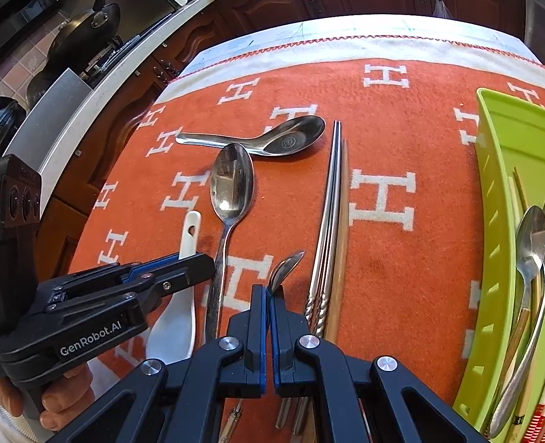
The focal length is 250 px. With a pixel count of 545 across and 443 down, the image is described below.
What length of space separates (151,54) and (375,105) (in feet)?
1.860

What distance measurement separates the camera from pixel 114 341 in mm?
81

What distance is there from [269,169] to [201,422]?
0.595 feet

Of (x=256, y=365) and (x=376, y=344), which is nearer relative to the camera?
(x=256, y=365)

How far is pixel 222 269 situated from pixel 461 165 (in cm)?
19.1

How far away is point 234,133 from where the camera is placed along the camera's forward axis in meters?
0.241

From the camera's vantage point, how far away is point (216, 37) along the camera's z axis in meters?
0.674

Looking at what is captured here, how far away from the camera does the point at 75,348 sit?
6.8cm

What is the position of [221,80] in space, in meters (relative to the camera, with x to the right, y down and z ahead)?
(-0.073, -0.206, 0.317)

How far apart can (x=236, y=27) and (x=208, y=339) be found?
3.248 feet

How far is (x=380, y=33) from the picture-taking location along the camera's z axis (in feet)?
0.824

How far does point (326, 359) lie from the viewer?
0.069 meters

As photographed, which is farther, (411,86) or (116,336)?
(411,86)

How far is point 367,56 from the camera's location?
229mm

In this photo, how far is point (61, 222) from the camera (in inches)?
13.18

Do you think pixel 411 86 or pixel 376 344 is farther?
pixel 411 86

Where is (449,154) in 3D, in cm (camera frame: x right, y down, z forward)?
(13.2, -5.1, 14.7)

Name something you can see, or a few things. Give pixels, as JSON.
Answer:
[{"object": "small metal spoon", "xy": [286, 268]}, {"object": "green tray", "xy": [498, 238]}]
